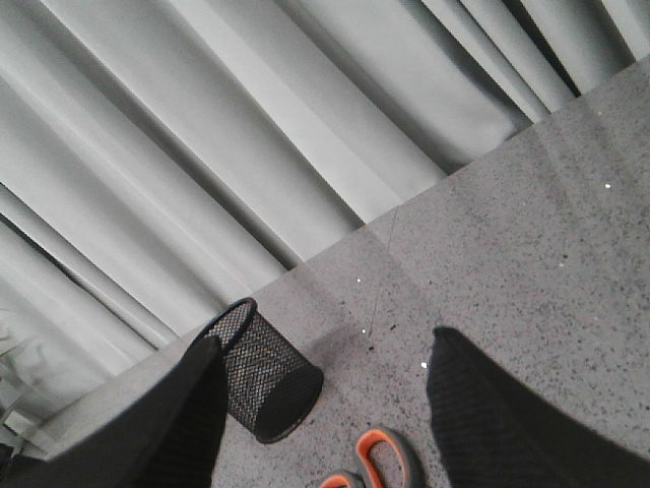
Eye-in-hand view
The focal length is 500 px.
Q: I'd like the distance from the camera to the bin at 266,385. In cm, please. Return JSON.
A: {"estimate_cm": 40.6}
Q: By what amount is the spot at pixel 242,64 deeper than the spot at pixel 87,441 in cm? Return JSON.
A: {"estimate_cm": 52.3}
Q: how far away is the orange scissor handle at 381,458 from the camera in this shot
In cm, please. Return JSON.
A: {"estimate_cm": 32.8}
Q: Please compute the straight-line distance between the bin at 266,385 and the orange scissor handle at 381,458. In cm, please. Return JSON.
A: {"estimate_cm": 11.8}
